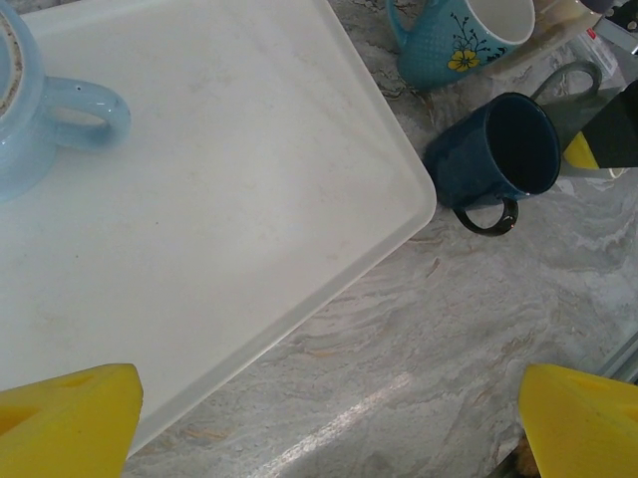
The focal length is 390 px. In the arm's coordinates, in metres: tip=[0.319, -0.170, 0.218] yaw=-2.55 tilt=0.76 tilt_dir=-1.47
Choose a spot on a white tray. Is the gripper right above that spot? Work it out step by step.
White tray: pixel (171, 253)
Where the gripper would land: (212, 345)
Offset right in the image ≈ -0.032 m
Offset up in the image ≈ 0.064 m
Image right, in the arm's axes = (cos(yaw), sin(yaw)) = (cos(-2.55), sin(-2.55)) = (-0.830, -0.558)
Image up, in the arm's axes = (-sin(yaw), cos(yaw)) = (0.558, -0.830)
Move = offset right × image right + offset up × image up = -0.032 × (-0.830, -0.558) + 0.064 × (0.558, -0.830) = (0.062, -0.035) m
New position = tip + move = (0.319, -0.170) + (0.062, -0.035) = (0.381, -0.205) m
Length of the move = √(0.062² + (-0.035)²) = 0.071 m
Lined up (within 0.02 m)? 0.071 ≥ 0.02, so no
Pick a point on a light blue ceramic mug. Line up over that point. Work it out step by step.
Light blue ceramic mug: pixel (457, 37)
Where the gripper would land: (212, 345)
Offset right in the image ≈ 0.166 m
Offset up in the image ≈ 0.240 m
Image right, in the arm's axes = (cos(yaw), sin(yaw)) = (cos(-2.55), sin(-2.55)) = (-0.830, -0.558)
Image up, in the arm's axes = (-sin(yaw), cos(yaw)) = (0.558, -0.830)
Move = offset right × image right + offset up × image up = 0.166 × (-0.830, -0.558) + 0.240 × (0.558, -0.830) = (-0.004, -0.292) m
New position = tip + move = (0.319, -0.170) + (-0.004, -0.292) = (0.315, -0.462) m
Length of the move = √((-0.004)² + (-0.292)²) = 0.292 m
Lined up before the move (within 0.02 m)? 0.292 ≥ 0.02, so no
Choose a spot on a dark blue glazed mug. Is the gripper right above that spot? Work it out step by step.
Dark blue glazed mug: pixel (519, 161)
Where the gripper would land: (212, 345)
Offset right in the image ≈ 0.264 m
Offset up in the image ≈ 0.164 m
Image right, in the arm's axes = (cos(yaw), sin(yaw)) = (cos(-2.55), sin(-2.55)) = (-0.830, -0.558)
Image up, in the arm's axes = (-sin(yaw), cos(yaw)) = (0.558, -0.830)
Move = offset right × image right + offset up × image up = 0.264 × (-0.830, -0.558) + 0.164 × (0.558, -0.830) = (-0.128, -0.283) m
New position = tip + move = (0.319, -0.170) + (-0.128, -0.283) = (0.191, -0.453) m
Length of the move = √((-0.128)² + (-0.283)²) = 0.311 m
Lined up (within 0.02 m)? 0.311 ≥ 0.02, so no
